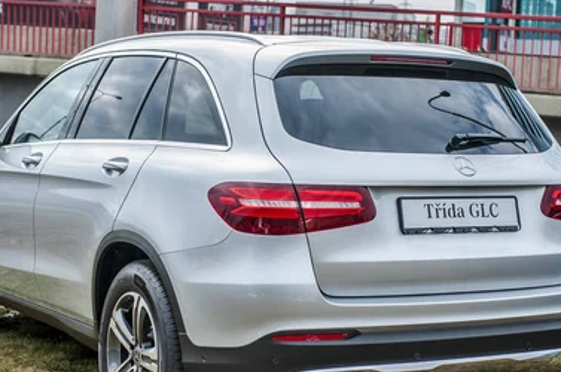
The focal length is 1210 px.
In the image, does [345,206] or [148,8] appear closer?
[345,206]

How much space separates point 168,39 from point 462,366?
6.56 feet

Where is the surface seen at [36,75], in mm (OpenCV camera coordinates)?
(-4322, -1963, 21404)

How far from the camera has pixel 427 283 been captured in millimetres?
4261

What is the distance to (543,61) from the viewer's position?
1892cm

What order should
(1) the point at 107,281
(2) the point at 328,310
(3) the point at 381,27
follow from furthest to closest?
(3) the point at 381,27 > (1) the point at 107,281 > (2) the point at 328,310

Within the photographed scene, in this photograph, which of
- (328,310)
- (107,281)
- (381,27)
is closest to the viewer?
(328,310)

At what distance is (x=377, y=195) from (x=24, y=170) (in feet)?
7.43

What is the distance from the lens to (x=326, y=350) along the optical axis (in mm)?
4108

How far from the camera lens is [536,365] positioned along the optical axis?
4483mm

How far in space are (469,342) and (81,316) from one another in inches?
71.5

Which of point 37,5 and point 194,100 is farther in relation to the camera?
point 37,5

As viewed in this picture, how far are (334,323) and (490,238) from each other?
720 mm

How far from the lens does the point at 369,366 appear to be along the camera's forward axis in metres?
4.15

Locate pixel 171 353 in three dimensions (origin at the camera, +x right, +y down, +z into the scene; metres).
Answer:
(-0.39, 0.60, 4.34)

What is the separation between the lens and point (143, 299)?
4.57 m

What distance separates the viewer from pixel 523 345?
14.5 feet

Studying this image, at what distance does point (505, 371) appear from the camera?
4.43 m

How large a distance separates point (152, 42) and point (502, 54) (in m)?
14.4

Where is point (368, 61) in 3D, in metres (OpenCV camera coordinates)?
(0.34, -0.47, 4.62)

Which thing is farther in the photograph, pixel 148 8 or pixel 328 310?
pixel 148 8

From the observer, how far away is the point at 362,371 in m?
4.14

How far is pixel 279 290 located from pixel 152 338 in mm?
751
